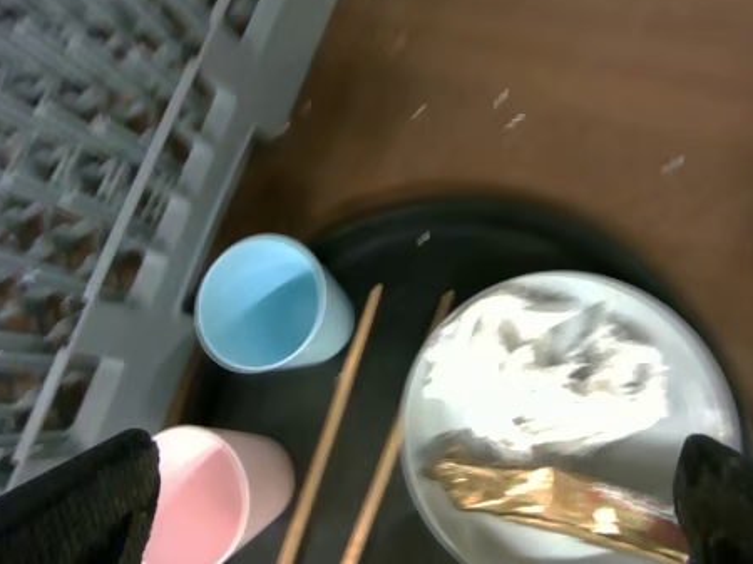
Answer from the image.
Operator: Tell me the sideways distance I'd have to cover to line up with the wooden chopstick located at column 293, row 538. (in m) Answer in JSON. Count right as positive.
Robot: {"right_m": -0.078}
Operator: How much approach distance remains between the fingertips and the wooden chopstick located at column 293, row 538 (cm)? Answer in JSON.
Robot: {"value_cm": 17.0}
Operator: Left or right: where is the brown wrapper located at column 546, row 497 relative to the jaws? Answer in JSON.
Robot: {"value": "right"}
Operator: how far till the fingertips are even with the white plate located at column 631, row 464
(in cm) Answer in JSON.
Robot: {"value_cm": 16.8}
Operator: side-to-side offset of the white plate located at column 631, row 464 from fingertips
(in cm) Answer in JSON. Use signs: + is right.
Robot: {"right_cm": 12.7}
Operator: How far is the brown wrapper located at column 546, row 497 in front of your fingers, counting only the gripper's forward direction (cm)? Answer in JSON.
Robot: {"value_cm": 15.0}
